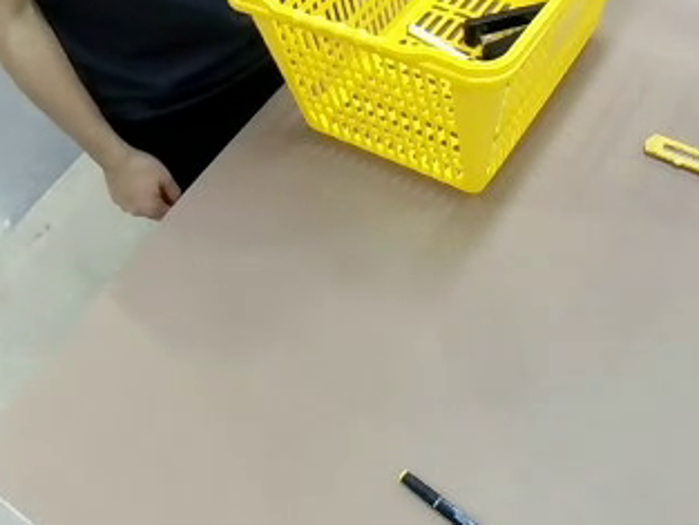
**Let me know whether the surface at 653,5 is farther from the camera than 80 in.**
No.

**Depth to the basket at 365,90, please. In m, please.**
0.647 m.

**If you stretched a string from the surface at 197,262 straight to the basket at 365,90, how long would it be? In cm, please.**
21.2 cm.

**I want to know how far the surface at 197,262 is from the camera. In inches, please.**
28.1 in.

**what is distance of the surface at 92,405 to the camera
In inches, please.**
25.4 in.

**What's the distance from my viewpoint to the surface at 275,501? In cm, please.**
58.2 cm.

